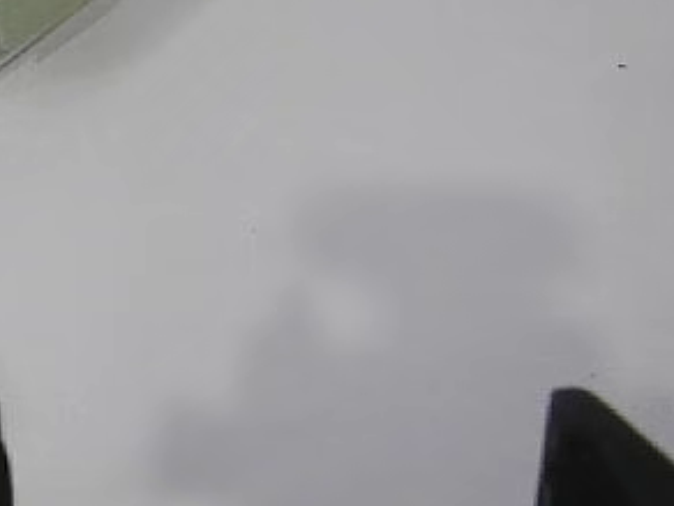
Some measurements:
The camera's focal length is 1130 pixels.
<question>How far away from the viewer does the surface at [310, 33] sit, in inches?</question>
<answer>around 18.6 inches</answer>
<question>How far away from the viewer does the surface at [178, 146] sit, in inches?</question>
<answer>around 17.0 inches</answer>
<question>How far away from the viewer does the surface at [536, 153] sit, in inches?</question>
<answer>around 17.6 inches</answer>
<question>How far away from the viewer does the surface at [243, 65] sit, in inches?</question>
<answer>around 18.0 inches</answer>
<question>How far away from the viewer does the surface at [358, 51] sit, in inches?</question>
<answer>around 18.4 inches</answer>
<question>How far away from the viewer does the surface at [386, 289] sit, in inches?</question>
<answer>around 15.9 inches</answer>
